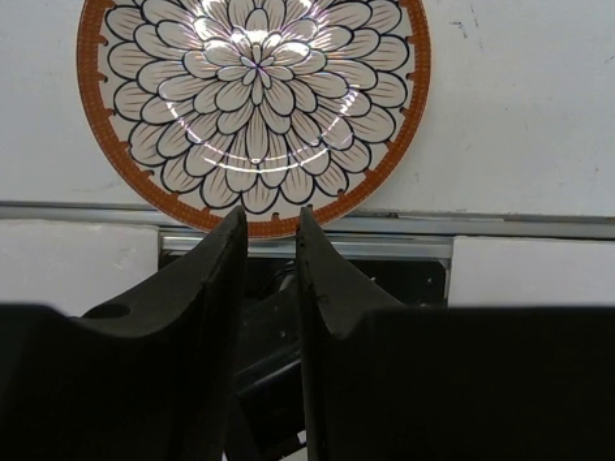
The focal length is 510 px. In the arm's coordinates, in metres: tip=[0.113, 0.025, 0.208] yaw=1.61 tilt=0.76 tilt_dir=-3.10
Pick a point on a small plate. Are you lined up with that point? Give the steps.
Small plate: pixel (256, 43)
Spot straight below the gripper: (283, 151)
Error right in the image ≈ -0.017 m
Error up in the image ≈ 0.068 m
Image right, in the arm's axes = (cos(yaw), sin(yaw)) = (cos(1.61), sin(1.61)) = (-0.039, 0.999)
Image up, in the arm's axes = (-sin(yaw), cos(yaw)) = (-0.999, -0.039)
Move = error right × image right + error up × image up = -0.017 × (-0.039, 0.999) + 0.068 × (-0.999, -0.039) = (-0.067, -0.020) m
Target = tip + move = (0.113, 0.025) + (-0.067, -0.020) = (0.046, 0.005) m
Distance to move = √((-0.067)² + (-0.020)²) = 0.070 m
Lined up (within 0.02 m)? 0.070 ≥ 0.02, so no
